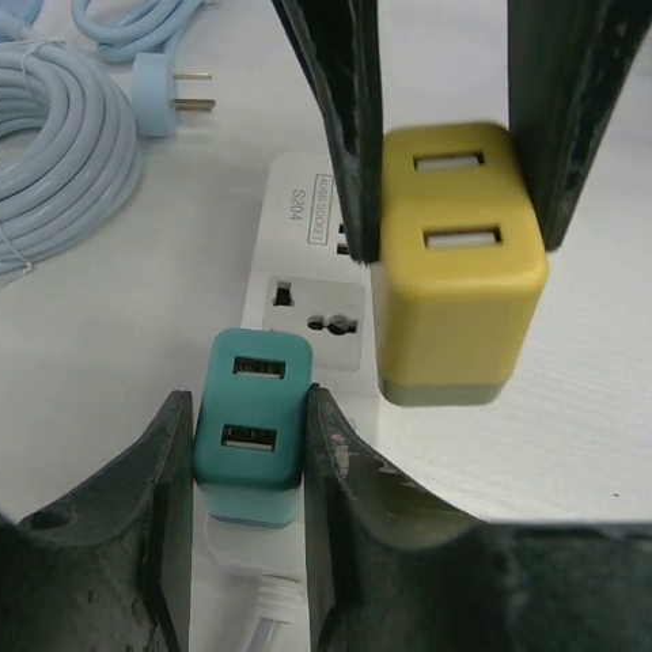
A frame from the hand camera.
If the camera's far clipping plane were pulled steadily inward, which of the yellow plug at [461, 270] or the teal plug at [253, 406] would get clipped first?
[1] the yellow plug
[2] the teal plug
Answer: [2] the teal plug
To line the teal plug at [253, 406] up horizontally with the yellow plug at [461, 270] in the image, which way should it not slide, right or left?
[1] right
[2] left
Answer: [2] left
To keep the yellow plug at [461, 270] in view, which half of the photo should you cover, the left or right?
[1] right
[2] left
Answer: [2] left
In a depth map where nearer surfaces are rendered brighter, which of the teal plug at [253, 406] or the yellow plug at [461, 270] would appear darker?
[1] the teal plug
[2] the yellow plug
Answer: [1] the teal plug
